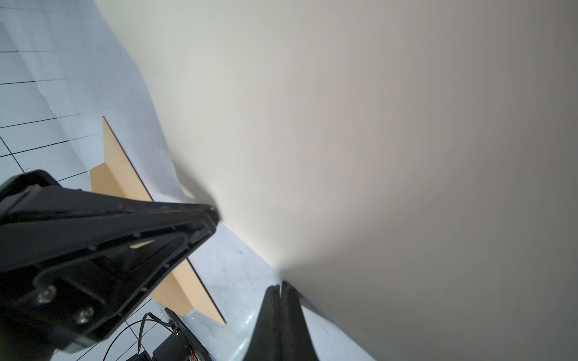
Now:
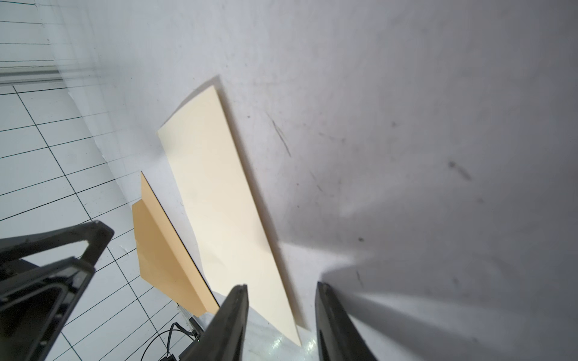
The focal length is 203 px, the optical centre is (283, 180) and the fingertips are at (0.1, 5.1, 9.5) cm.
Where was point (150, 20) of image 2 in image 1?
out of view
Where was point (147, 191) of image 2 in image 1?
[113, 146]
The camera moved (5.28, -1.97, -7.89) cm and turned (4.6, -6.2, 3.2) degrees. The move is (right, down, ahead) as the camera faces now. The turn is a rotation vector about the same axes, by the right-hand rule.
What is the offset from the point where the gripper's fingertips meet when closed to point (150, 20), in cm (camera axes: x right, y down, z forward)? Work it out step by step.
In image 1: out of view, so can't triangulate
Depth: about 10.7 cm
Right of the camera: about -7.0 cm
Down from the camera: about -7.9 cm
Offset = (right, down, depth) - fingertips = (-7.0, -7.9, 10.7) - (0.1, 5.1, 9.5) = (-7.1, -13.0, 1.2) cm
Is that point where the fingertips would close? no
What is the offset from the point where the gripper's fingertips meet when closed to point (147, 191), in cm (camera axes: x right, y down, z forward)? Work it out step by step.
In image 1: (113, 146)
Lens distortion: small, but non-square pixels can throw off triangulation
Depth: about 27.6 cm
Right of the camera = (x - centre x) * depth / focal length = (147 - 283) * 27.6 / 203 = -18.5 cm
Down from the camera = (y - centre y) * depth / focal length = (191 - 180) * 27.6 / 203 = 1.5 cm
Offset = (right, down, depth) - fingertips = (-18.5, 1.5, 27.6) - (0.1, 5.1, 9.5) = (-18.6, -3.6, 18.1) cm
Is that point where the fingertips would close? no
